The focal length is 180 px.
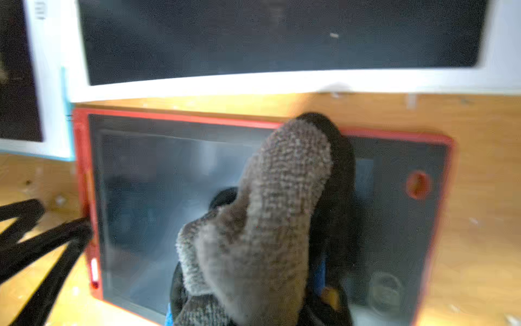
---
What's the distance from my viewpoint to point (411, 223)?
around 8 centimetres
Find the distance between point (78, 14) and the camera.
around 11 centimetres
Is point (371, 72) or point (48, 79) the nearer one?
point (371, 72)
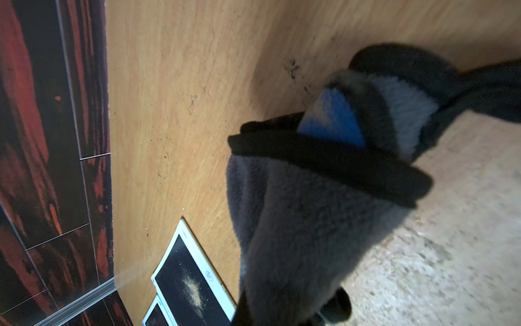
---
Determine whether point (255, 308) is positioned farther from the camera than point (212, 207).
no
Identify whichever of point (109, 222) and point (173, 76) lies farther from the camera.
point (109, 222)
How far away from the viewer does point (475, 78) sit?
around 7 centimetres
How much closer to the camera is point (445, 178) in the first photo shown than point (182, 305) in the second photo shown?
24 centimetres
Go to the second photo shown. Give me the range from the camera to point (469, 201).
around 8 centimetres
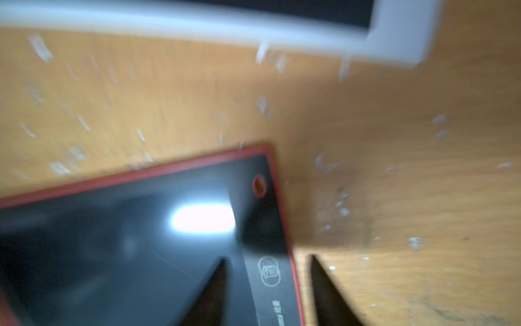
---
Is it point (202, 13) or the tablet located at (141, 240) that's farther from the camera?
the tablet located at (141, 240)
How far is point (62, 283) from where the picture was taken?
around 13 centimetres
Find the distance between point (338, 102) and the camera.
around 10 centimetres
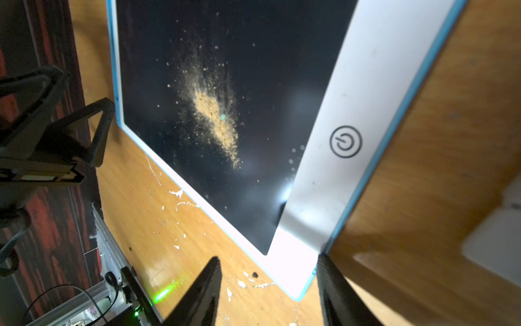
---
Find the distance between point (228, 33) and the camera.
around 10 centimetres
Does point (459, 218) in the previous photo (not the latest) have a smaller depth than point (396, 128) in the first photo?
no
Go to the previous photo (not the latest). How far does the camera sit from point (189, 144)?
around 10 centimetres
